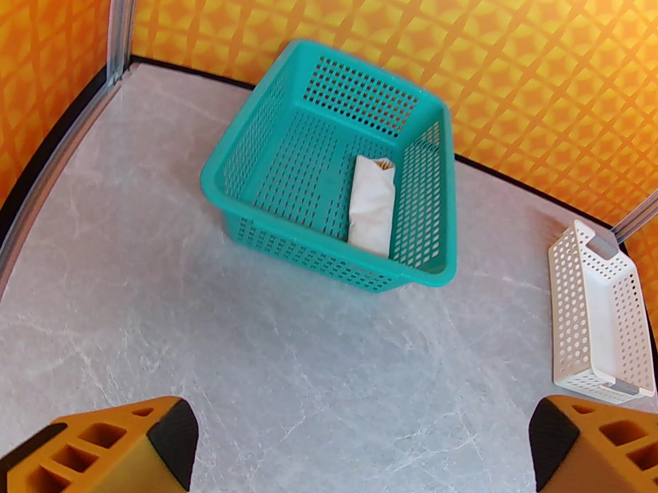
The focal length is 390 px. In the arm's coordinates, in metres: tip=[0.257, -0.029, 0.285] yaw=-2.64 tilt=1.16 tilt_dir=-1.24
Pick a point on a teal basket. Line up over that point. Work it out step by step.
Teal basket: at (277, 174)
Going straight down, the gripper lands at: (223, 450)
Gap right in the image ≈ 0.026 m
Gap up in the image ≈ 0.340 m
Image right, in the arm's axes = (cos(yaw), sin(yaw)) = (cos(-2.64), sin(-2.64)) = (-0.877, -0.481)
Image up, in the arm's axes = (-sin(yaw), cos(yaw)) = (0.481, -0.877)
Move = gap right · image right + gap up · image up = 0.026 · (-0.877, -0.481) + 0.340 · (0.481, -0.877) = (0.141, -0.311) m
Goal = tip + move = (0.257, -0.029) + (0.141, -0.311) = (0.398, -0.340) m
Length of the move = √(0.141² + (-0.311)²) = 0.341 m
Lined up to begin with (within 0.02 m)? 0.341 ≥ 0.02, so no
